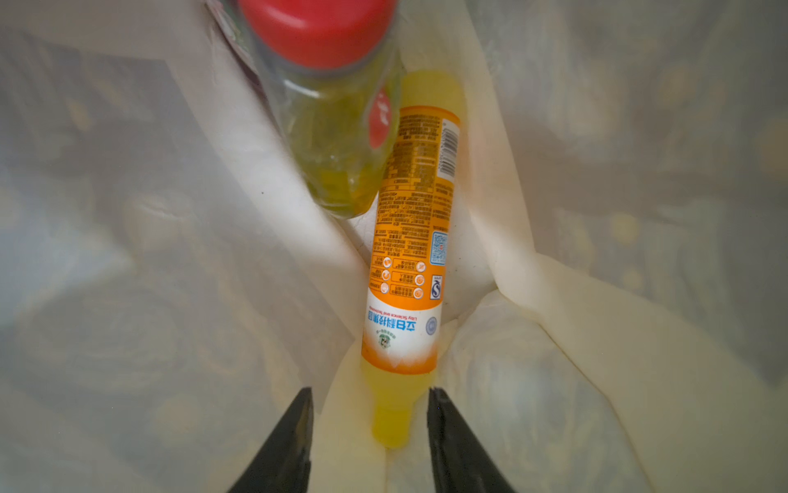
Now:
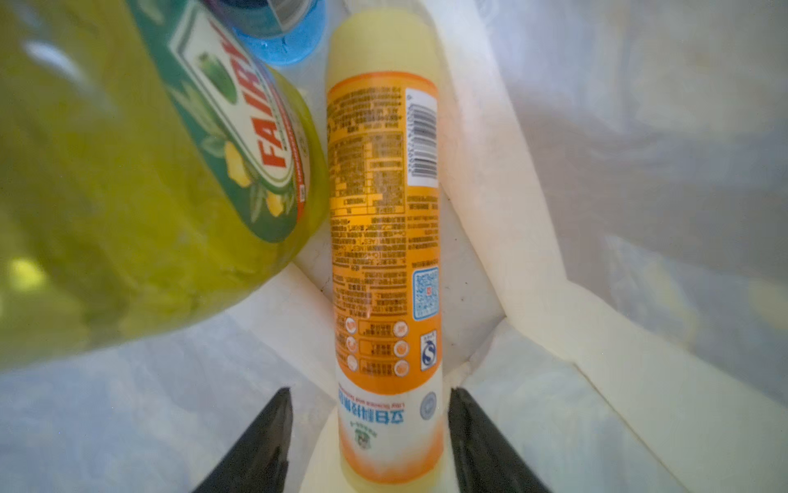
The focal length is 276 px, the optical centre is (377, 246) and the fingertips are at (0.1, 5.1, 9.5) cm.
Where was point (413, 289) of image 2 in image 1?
[432, 243]
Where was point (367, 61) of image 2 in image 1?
[420, 98]
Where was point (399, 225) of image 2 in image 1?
[428, 199]
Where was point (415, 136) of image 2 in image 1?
[444, 147]
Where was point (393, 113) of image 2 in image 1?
[434, 131]
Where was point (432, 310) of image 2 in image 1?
[442, 261]
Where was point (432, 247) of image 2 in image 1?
[446, 220]
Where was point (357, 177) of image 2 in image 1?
[405, 166]
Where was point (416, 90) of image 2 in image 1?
[448, 121]
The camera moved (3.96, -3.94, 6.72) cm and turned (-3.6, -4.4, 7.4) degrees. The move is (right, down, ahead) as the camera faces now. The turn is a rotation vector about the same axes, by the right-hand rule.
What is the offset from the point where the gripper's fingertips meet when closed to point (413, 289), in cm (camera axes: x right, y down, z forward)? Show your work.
Match in image 1: (432, 243)
Lens distortion: small
With the camera's turn undone = (432, 243) rotated by (3.6, 4.4, -7.4) degrees = (453, 217)
Disparity in y = 217 − 289 = -72 px
Pixels from centre = 217 − 246 = -29 px
Depth = (focal length × move down − pixels from centre × move ahead) ÷ disparity = (276 × (-3.94) − (-29) × 6.72) ÷ (-72) = (-1087.44 − (-194.88)) ÷ (-72) = -892.56 ÷ (-72) = 12.4 cm
Right of the camera = (x − centre x) × depth ÷ focal length = (413 − 377) × 12.4 ÷ 276 = 1.6 cm
Down from the camera = (y − centre y) × depth ÷ focal length = (289 − 246) × 12.4 ÷ 276 = 1.9 cm
Offset = (right, down, depth) − fingertips = (1.6, 1.9, 12.4) − (0.1, 5.1, 9.5) = (1.5, -3.2, 2.9) cm
Would the fingertips close on that exact spot? no
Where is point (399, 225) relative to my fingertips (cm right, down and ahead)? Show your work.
Match in image 1: (428, 199)
Lens distortion: small
With the camera's turn undone = (428, 199) rotated by (3.6, 4.4, -7.4) degrees = (443, 172)
Disparity in y = 172 − 225 = -53 px
Pixels from centre = 172 − 246 = -74 px
Depth = (focal length × move down − pixels from centre × move ahead) ÷ disparity = (276 × (-3.94) − (-74) × 6.72) ÷ (-53) = (-1087.44 − (-497.28)) ÷ (-53) = -590.16 ÷ (-53) = 11.1 cm
Right of the camera = (x − centre x) × depth ÷ focal length = (399 − 377) × 11.1 ÷ 276 = 0.9 cm
Down from the camera = (y − centre y) × depth ÷ focal length = (225 − 246) × 11.1 ÷ 276 = -0.8 cm
Offset = (right, down, depth) − fingertips = (0.9, -0.8, 11.1) − (0.1, 5.1, 9.5) = (0.8, -5.9, 1.6) cm
Would the fingertips close on that exact spot? no
